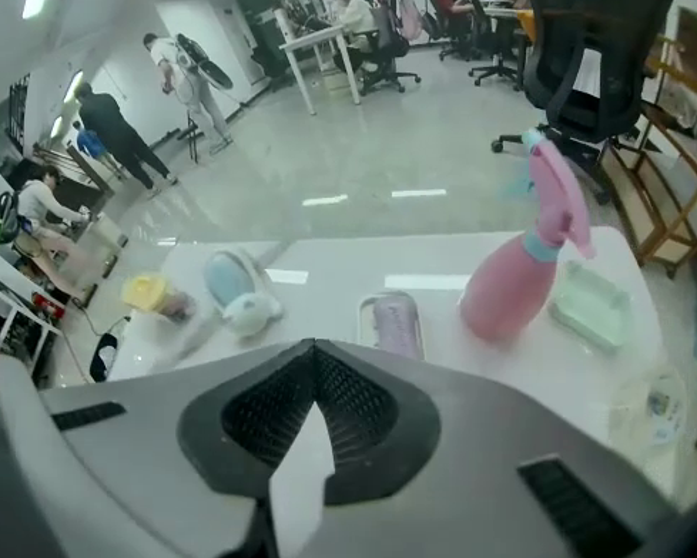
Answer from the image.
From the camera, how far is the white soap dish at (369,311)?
28.4 cm or so.

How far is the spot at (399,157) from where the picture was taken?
The camera is 110.7 cm from the spot at (399,157).

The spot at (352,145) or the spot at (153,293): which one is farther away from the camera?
The spot at (352,145) is the farther one.

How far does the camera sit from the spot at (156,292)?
Somewhere near 28.6 cm.

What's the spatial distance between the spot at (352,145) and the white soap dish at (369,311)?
Around 137.7 cm.

